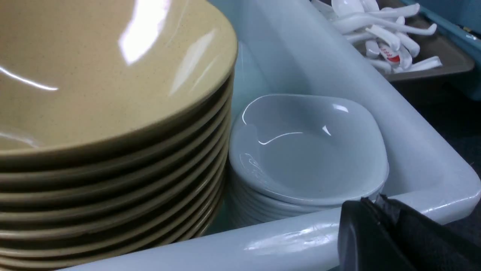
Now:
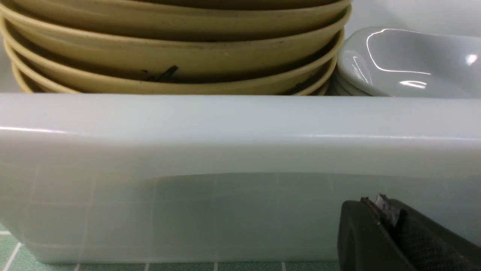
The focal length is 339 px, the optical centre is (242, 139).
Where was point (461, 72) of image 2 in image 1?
[323, 131]
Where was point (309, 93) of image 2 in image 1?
[201, 200]
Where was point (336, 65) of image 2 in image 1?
[222, 158]
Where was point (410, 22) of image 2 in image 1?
[292, 61]
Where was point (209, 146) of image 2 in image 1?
out of view
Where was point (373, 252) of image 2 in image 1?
on the gripper
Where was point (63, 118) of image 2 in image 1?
out of view
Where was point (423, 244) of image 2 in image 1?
on the gripper
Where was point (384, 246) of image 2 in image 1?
on the gripper
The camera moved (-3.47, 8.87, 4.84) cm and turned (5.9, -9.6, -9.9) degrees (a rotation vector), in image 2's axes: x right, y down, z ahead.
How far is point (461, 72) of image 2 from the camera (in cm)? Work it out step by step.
Same point in image 1: (323, 131)
Lens distortion: small
Without the rotation = (323, 131) rotated by (-5.9, 9.6, 9.9) degrees = (384, 186)
Disparity in y = 186 - 72 = 114 px
Pixels from centre = 186 - 139 = 47 px
Depth = (focal length * move down - pixels from centre * move ahead) / disparity = (339 * 8.87 - 47 * 4.84) / 114 = (3006.93 - 227.48) / 114 = 2779.45 / 114 = 24.4 cm
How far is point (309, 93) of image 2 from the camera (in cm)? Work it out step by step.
Same point in image 1: (201, 200)
Lens distortion: small
Without the rotation = (201, 200) rotated by (-5.9, 9.6, 9.9) degrees = (244, 233)
Disparity in y = 233 - 93 = 140 px
Pixels from centre = 233 - 139 = 94 px
Depth = (focal length * move down - pixels from centre * move ahead) / disparity = (339 * 8.87 - 94 * 4.84) / 140 = (3006.93 - 454.96) / 140 = 2551.97 / 140 = 18.2 cm
